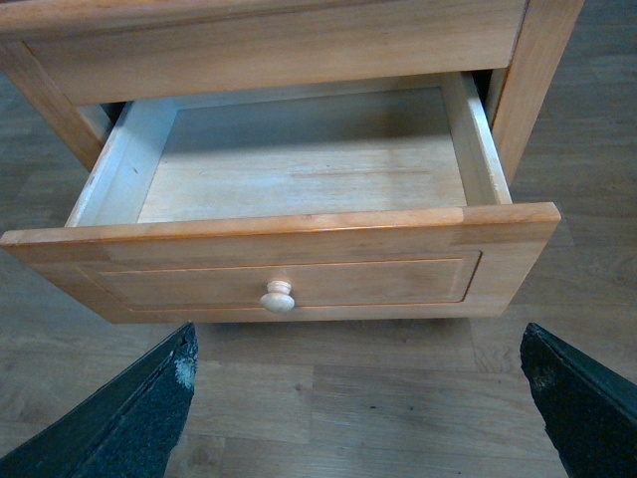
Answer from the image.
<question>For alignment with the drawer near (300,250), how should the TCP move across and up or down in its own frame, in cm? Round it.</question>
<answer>2 cm to the left, 7 cm down</answer>
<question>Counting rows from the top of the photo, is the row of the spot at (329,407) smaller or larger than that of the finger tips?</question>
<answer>Larger</answer>
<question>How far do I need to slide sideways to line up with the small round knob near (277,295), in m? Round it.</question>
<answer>0.04 m to the left</answer>
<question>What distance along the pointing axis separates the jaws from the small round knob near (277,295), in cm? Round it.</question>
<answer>About 16 cm</answer>
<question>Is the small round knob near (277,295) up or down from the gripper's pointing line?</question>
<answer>Down</answer>
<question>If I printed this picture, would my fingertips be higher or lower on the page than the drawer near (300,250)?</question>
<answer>Lower</answer>
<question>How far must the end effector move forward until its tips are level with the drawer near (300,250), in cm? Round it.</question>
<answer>About 15 cm</answer>
